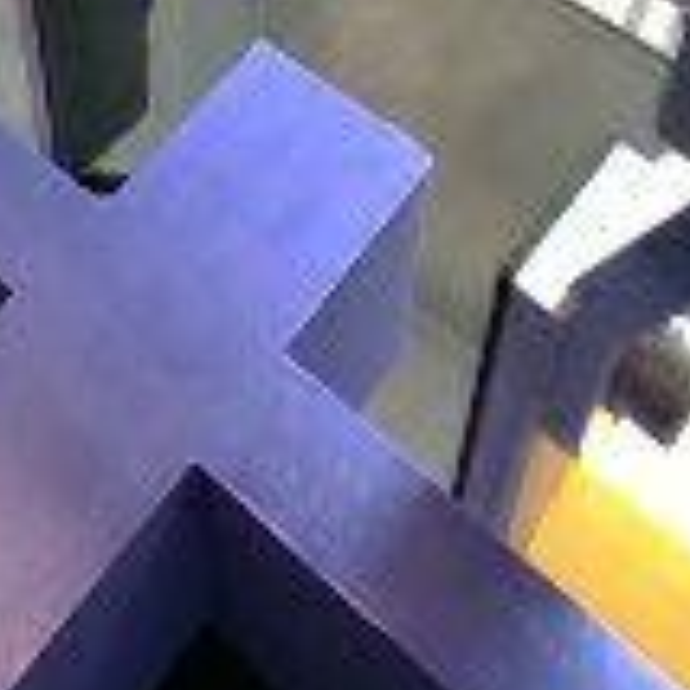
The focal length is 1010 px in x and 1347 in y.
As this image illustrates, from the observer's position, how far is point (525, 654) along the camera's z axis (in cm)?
10.7

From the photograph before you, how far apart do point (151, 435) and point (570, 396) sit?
0.157 feet

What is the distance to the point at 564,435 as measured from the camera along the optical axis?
0.389 ft

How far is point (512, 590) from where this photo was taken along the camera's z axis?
0.361ft

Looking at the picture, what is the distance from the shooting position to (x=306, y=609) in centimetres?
11.5

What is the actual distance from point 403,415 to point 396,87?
0.703ft

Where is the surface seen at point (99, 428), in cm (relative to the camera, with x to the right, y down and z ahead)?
(-2.9, 0.7, 11.8)

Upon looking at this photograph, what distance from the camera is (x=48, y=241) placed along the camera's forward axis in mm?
131

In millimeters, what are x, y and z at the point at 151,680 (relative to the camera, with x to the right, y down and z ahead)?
(-25, 33, 128)

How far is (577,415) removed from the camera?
11.7 cm

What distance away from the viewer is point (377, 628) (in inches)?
4.25

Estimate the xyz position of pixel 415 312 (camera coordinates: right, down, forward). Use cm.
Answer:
(3.8, -1.2, 57.5)

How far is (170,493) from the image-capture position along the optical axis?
11.4 cm

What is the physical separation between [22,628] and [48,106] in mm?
75

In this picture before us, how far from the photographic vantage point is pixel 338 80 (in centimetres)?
60.6

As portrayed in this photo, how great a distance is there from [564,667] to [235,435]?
0.04 m

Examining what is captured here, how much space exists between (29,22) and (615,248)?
92 millimetres

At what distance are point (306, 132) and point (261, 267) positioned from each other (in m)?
0.02
